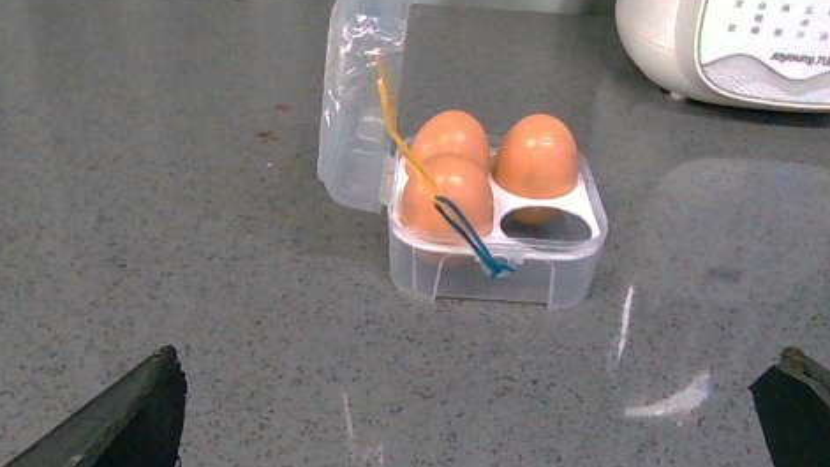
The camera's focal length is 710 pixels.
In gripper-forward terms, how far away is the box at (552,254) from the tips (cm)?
Around 18.0 cm.

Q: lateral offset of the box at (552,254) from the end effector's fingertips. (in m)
Right 0.054 m.

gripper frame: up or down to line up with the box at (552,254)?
Down.

